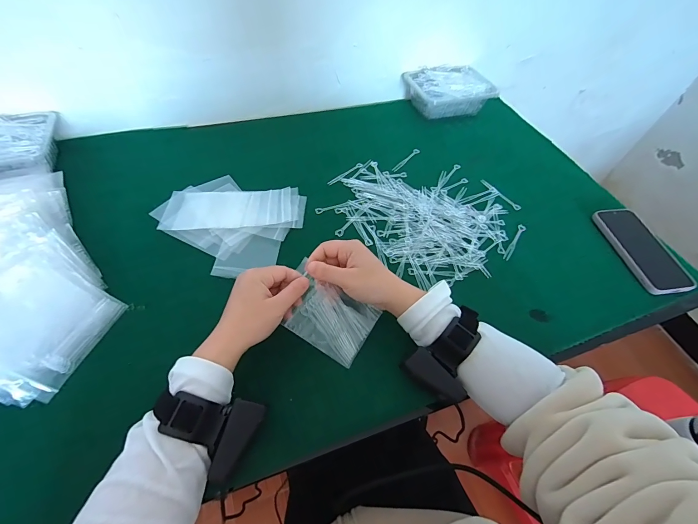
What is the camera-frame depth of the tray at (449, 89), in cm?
70.8
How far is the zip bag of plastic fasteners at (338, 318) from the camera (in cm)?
38.5
